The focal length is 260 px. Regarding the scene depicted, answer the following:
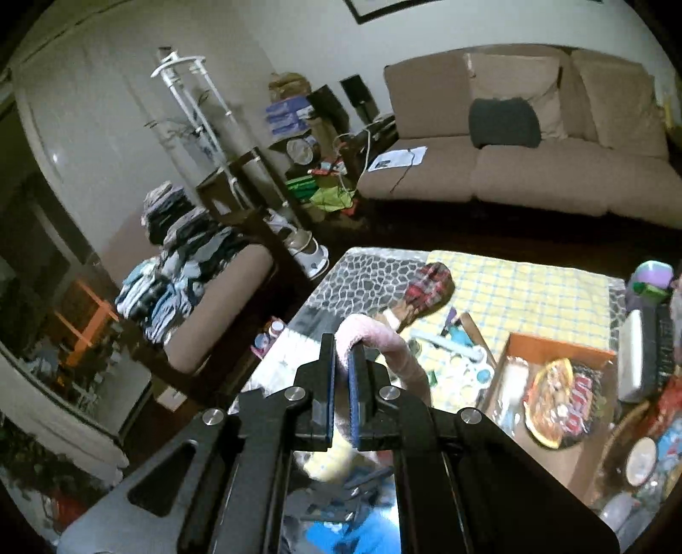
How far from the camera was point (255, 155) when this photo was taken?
4.410ft

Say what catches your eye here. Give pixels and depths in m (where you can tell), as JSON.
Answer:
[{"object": "cluttered table", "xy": [362, 268], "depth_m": 0.839}, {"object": "pink fuzzy sock", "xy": [386, 340]}, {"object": "plaid slipper", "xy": [428, 283], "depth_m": 0.592}]

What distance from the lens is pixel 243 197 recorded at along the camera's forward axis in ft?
4.153

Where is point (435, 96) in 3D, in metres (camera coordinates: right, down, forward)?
(0.555, -1.052, 1.202)

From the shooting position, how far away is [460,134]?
1251 mm

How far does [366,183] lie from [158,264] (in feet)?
3.858

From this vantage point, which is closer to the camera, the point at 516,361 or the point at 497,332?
the point at 516,361

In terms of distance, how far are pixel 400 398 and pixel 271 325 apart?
1.245 m

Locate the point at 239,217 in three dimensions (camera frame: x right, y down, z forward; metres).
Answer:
(-0.500, -0.293, 1.207)

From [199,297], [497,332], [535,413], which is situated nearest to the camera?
[535,413]

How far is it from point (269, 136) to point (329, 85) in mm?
636

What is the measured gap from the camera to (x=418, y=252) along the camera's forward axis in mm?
780

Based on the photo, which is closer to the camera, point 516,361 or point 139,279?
point 516,361

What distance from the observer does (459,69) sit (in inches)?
39.17

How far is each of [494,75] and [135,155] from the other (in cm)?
205.2

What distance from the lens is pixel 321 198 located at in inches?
64.36

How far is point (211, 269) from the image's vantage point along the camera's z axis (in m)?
1.167

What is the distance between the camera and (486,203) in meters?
0.991
